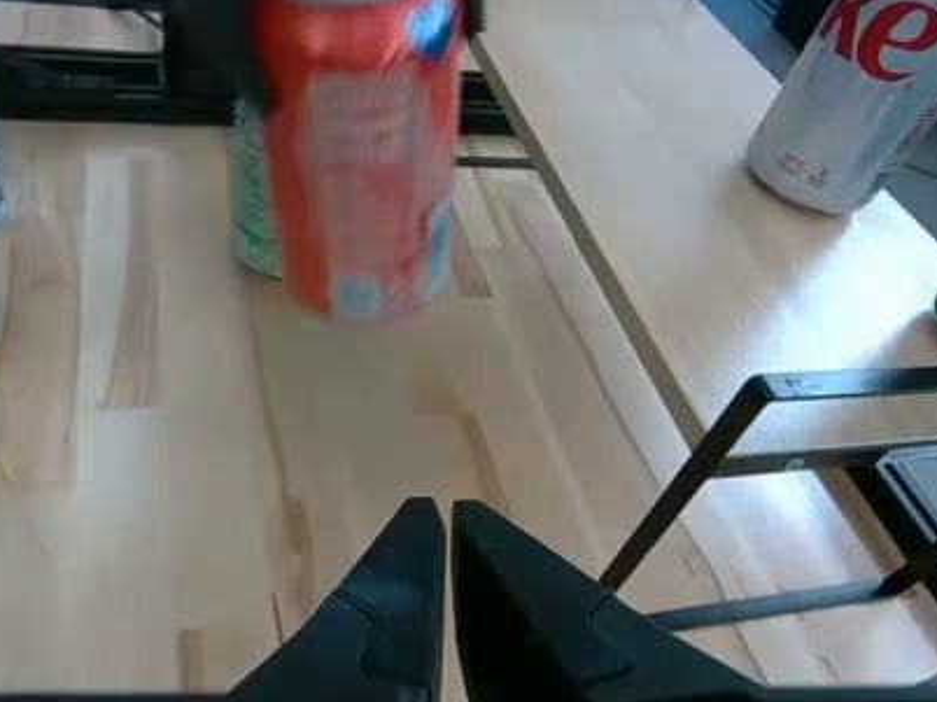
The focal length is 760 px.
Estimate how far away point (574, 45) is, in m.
0.456
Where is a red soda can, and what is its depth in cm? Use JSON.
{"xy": [360, 52], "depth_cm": 19.9}
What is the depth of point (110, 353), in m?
0.429
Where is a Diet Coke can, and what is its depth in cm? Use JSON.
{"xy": [898, 50], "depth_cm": 30.8}
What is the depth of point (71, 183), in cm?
52.1
